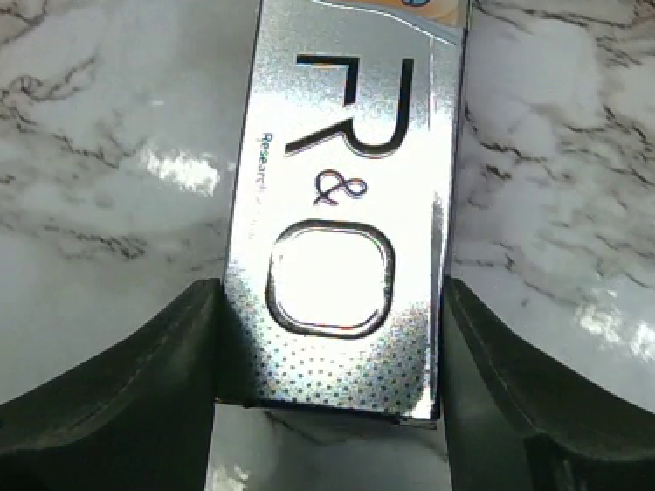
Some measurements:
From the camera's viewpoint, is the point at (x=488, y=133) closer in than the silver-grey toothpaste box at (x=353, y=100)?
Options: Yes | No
No
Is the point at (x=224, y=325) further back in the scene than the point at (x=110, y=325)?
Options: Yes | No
No
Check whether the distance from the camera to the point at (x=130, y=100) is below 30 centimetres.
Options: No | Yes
Yes
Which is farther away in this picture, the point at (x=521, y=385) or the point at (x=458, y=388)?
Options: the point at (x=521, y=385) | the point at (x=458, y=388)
the point at (x=458, y=388)
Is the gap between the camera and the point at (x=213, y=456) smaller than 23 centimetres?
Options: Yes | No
Yes
